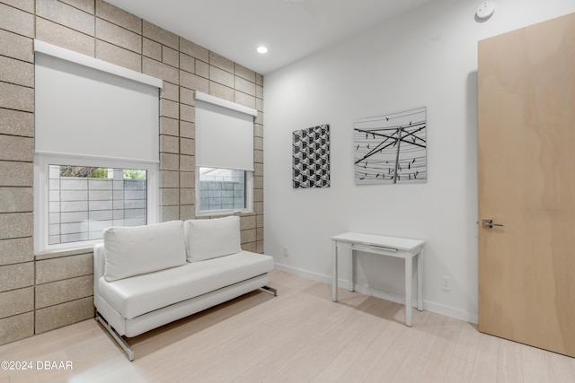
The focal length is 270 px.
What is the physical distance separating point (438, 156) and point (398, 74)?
0.97 m

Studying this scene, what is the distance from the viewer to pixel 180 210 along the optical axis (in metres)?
3.19

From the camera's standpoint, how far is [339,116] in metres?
3.34

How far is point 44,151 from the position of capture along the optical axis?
2291 millimetres

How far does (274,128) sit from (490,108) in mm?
2631

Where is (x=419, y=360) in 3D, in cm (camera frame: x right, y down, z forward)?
(92, 118, 191)

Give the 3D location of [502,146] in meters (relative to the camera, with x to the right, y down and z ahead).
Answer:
(1.68, -0.35, 2.14)

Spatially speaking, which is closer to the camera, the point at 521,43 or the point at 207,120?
the point at 521,43

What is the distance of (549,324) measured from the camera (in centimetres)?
197

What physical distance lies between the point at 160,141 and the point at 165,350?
6.80 ft

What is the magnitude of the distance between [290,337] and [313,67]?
316 centimetres

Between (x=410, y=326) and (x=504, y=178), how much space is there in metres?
1.44

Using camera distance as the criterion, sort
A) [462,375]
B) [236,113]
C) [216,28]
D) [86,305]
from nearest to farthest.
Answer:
[462,375] < [86,305] < [216,28] < [236,113]

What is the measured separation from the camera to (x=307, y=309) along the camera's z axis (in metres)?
2.74

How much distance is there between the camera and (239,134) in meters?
3.88

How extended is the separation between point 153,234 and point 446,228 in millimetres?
2778

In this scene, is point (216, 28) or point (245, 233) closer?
point (216, 28)

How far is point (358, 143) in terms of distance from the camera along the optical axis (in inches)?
124

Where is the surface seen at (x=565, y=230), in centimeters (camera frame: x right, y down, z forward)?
(196, 28, 192)

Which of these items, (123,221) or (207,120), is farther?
(207,120)

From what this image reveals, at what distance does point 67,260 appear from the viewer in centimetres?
239

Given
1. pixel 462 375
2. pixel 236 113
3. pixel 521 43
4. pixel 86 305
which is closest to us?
pixel 462 375

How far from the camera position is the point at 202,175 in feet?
11.6
